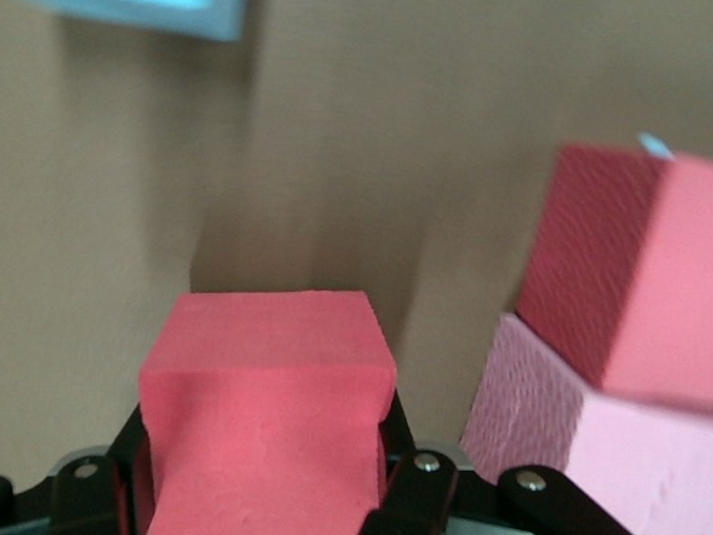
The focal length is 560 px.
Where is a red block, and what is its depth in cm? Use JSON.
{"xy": [642, 286], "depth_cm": 13.1}
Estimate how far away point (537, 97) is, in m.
0.180
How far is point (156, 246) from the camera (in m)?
0.188
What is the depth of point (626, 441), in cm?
13.9
